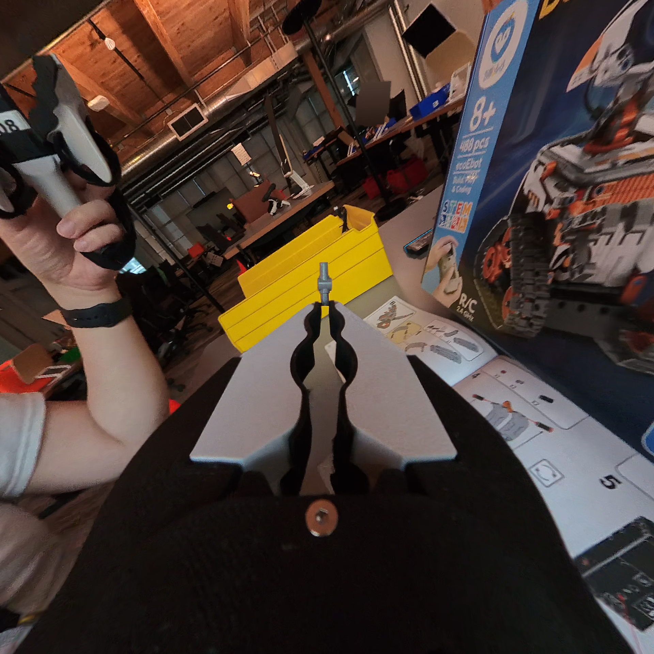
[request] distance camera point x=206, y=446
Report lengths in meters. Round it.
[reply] 0.07 m.
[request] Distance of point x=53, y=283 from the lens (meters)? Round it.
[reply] 0.28 m.
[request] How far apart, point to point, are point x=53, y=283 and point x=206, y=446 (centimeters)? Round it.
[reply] 34 cm.
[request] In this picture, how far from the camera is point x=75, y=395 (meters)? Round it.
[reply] 2.35 m.
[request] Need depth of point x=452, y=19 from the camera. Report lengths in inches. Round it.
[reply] 183 in.
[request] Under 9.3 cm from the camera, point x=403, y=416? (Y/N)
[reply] Y.
